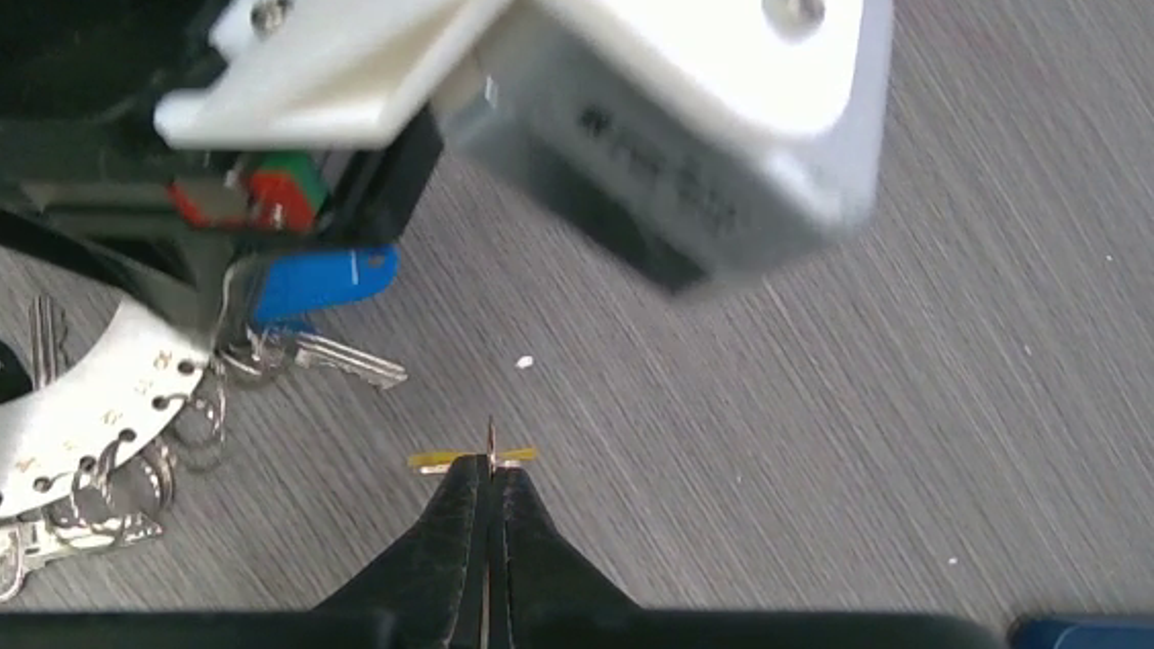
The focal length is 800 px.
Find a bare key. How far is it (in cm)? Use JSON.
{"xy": [316, 351], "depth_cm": 23.0}
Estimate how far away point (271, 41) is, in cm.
8.9
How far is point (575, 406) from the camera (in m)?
0.251
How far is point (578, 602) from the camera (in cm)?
8.4
